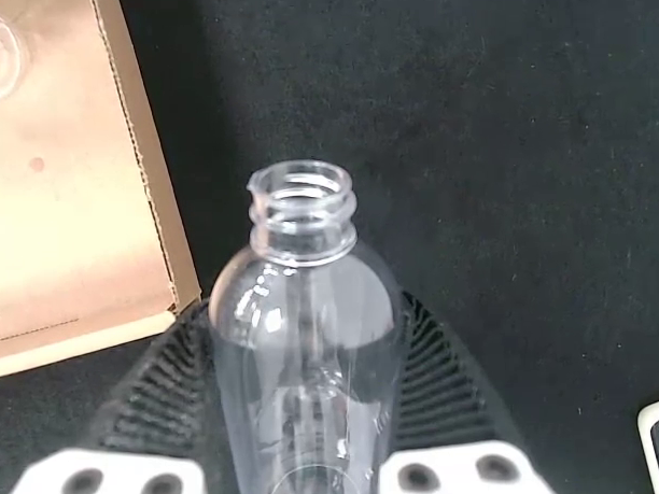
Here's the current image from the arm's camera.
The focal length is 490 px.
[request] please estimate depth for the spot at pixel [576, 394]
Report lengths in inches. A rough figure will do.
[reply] 9 in
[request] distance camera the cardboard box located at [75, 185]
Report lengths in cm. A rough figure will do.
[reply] 21 cm
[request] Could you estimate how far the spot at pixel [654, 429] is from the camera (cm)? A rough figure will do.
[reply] 23 cm
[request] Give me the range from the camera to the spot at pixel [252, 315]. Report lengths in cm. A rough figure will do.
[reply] 11 cm
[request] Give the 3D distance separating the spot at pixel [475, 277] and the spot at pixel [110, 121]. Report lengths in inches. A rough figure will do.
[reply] 7 in
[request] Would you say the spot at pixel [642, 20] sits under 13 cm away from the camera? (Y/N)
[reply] N
